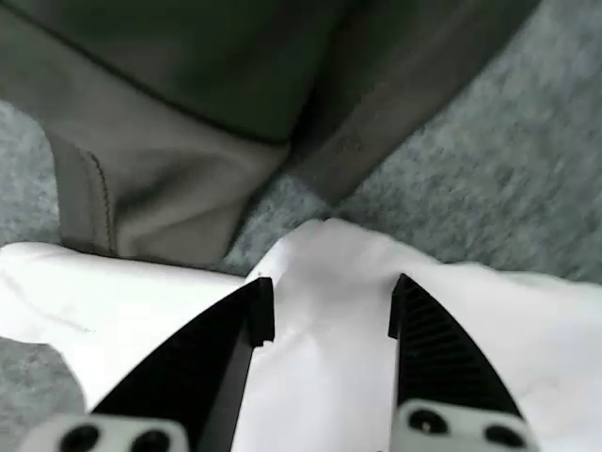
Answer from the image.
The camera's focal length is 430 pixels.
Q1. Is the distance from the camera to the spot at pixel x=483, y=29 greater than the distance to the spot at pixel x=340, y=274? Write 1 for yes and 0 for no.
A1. 0

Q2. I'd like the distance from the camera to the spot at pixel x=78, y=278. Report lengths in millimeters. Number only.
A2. 157

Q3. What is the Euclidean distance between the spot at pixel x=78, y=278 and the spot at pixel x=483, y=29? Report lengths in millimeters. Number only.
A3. 155

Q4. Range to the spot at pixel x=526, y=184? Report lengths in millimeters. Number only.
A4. 141

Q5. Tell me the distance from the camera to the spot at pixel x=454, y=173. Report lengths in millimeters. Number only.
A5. 139

